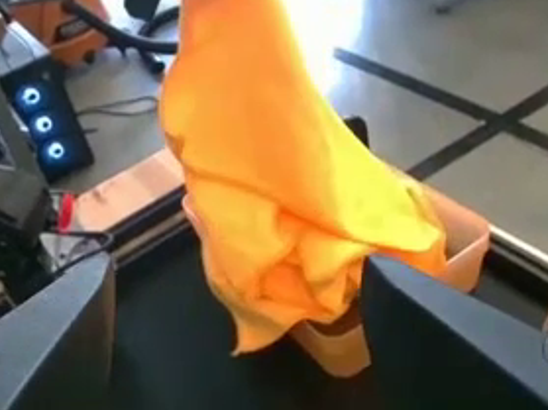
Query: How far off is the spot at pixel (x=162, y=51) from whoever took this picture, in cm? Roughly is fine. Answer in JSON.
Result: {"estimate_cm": 299}
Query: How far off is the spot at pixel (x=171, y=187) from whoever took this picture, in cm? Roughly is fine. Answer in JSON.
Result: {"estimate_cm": 80}
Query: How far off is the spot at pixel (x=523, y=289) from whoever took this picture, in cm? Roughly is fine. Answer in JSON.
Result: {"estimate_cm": 61}
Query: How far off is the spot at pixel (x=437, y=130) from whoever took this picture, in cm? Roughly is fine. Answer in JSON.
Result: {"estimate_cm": 224}
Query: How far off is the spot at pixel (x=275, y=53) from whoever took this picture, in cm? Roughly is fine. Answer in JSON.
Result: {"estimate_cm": 49}
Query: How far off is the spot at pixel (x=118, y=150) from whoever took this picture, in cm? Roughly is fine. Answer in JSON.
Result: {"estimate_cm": 248}
